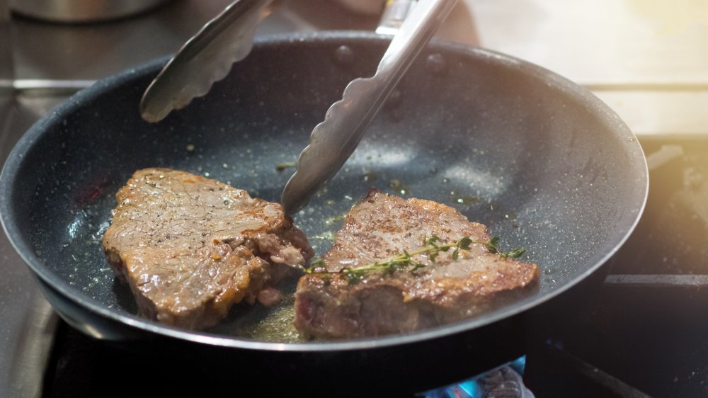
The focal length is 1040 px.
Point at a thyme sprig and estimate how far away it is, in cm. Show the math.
Location: (410, 260)
Edges: (306, 271), (523, 248)
Apparent span = √((523 - 306)² + (271 - 248)²) = 218 px
Real span ≈ 10.1 cm
Distance = focal length · real span / apparent span = 1040 · 10.1 / 218 = 48.2 cm
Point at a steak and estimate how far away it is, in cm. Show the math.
Location: (405, 286)
Edges: (297, 290), (534, 265)
Apparent span = √((534 - 297)² + (290 - 265)²) = 238 px
Real span ≈ 11.0 cm
Distance = focal length · real span / apparent span = 1040 · 11.0 / 238 = 48.1 cm
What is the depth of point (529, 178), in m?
0.605
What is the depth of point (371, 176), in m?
0.623
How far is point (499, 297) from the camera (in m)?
0.467
